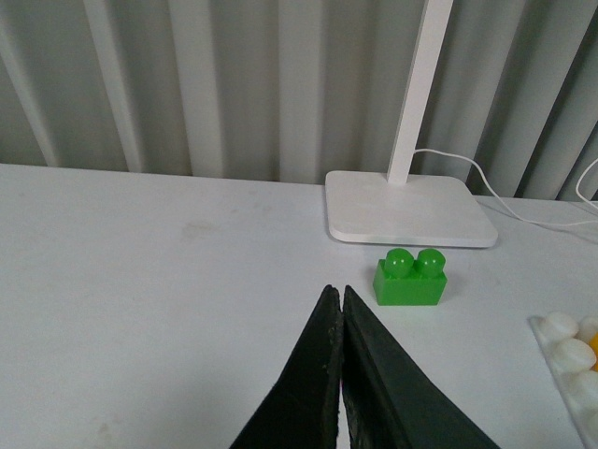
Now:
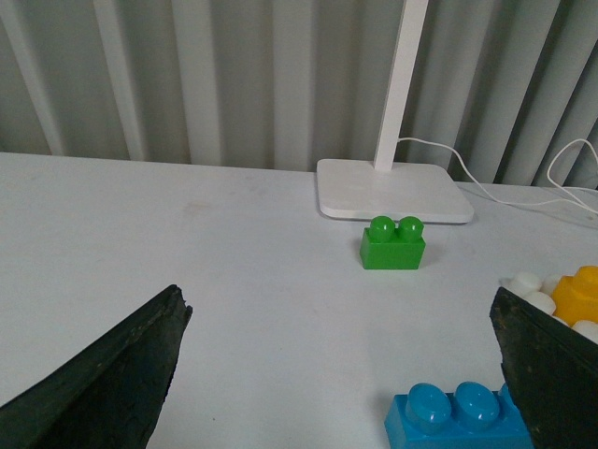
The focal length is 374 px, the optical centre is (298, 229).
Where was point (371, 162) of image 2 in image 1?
[384, 174]
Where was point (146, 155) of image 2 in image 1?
[143, 166]
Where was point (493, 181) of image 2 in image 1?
[516, 192]
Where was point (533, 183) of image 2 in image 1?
[558, 196]
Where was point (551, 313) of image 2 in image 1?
[592, 367]
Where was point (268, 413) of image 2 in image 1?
out of view
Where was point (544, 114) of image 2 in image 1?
[575, 123]
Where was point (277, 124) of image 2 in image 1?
[283, 133]
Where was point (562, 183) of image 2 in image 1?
[591, 197]
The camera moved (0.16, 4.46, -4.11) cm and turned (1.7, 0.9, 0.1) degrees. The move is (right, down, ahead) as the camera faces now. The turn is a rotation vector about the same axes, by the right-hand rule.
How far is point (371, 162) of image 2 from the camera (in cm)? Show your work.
In image 1: (384, 174)
Lens distortion: small
With the camera's turn undone = (384, 174) rotated by (-1.7, -0.9, -0.1) degrees = (377, 185)
Shift in y = 185 - 162 = 23 px
Pixels from centre = 185 - 229 = -44 px
Depth = (focal length * move down - pixels from centre * move ahead) / shift = (374 * 4.46 - (-44) * (-4.11)) / 23 = (1668.04 - 180.84) / 23 = 1487.2 / 23 = 64.7 cm
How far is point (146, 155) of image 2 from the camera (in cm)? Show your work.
In image 1: (143, 166)
Lens distortion: small
With the camera's turn undone = (143, 166) rotated by (-1.7, -0.9, -0.1) degrees = (137, 177)
Shift in y = 177 - 155 = 22 px
Pixels from centre = 177 - 229 = -52 px
Depth = (focal length * move down - pixels from centre * move ahead) / shift = (374 * 4.46 - (-52) * (-4.11)) / 22 = (1668.04 - 213.72) / 22 = 1454.32 / 22 = 66.1 cm
